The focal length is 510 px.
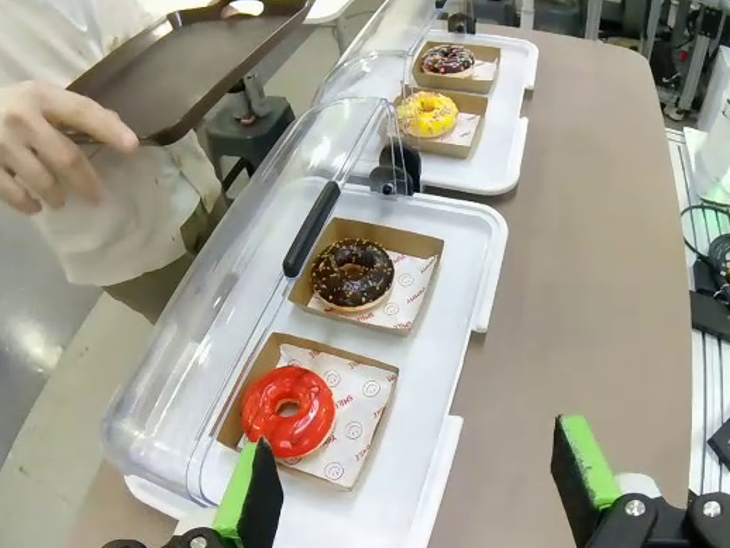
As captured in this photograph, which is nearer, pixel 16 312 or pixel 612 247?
pixel 612 247

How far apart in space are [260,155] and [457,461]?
1.455m

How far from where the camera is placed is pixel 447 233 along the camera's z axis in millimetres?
618

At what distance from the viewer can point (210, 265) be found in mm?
425

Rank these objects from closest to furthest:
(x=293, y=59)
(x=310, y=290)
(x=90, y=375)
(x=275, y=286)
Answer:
(x=275, y=286), (x=310, y=290), (x=90, y=375), (x=293, y=59)

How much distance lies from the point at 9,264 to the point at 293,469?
2.240 meters

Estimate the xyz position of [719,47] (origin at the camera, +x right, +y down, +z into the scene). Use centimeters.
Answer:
(164.6, -107.4, 180.6)

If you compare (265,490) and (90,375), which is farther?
(90,375)

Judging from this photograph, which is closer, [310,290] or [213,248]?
[213,248]

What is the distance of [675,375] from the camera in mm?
479

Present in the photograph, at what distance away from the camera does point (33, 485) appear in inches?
51.89

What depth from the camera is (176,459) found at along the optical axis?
0.303 metres

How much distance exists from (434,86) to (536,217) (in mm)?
319

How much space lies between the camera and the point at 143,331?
1.656m

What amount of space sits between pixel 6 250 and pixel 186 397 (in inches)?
93.54

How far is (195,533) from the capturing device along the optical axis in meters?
0.092

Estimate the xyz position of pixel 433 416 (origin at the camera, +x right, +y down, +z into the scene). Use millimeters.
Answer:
(66, 137, 478)

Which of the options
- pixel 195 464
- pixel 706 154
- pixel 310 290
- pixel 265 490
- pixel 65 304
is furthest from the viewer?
pixel 65 304

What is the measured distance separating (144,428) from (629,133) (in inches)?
31.12

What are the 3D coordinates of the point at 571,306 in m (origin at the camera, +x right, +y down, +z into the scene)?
(0.235, 0.036, 0.550)

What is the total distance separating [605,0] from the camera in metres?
2.630

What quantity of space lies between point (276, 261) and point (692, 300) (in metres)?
0.651

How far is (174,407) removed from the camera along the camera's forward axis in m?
0.333
